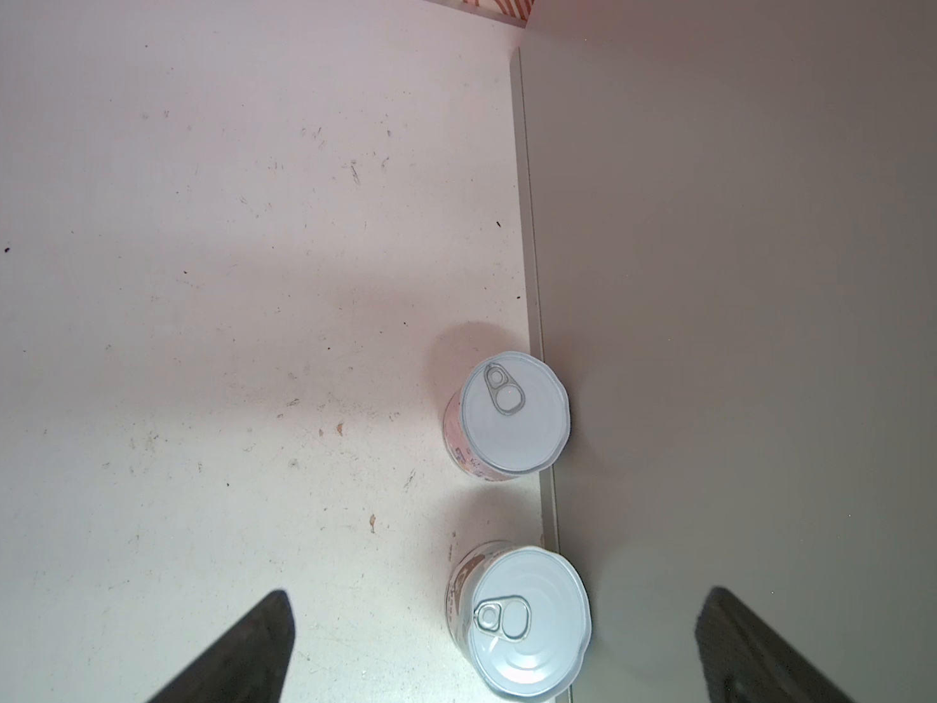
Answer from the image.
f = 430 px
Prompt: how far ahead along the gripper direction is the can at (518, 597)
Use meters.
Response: About 0.102 meters.

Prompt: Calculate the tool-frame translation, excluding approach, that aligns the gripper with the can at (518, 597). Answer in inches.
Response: Right 0.6 inches, down 4.9 inches.

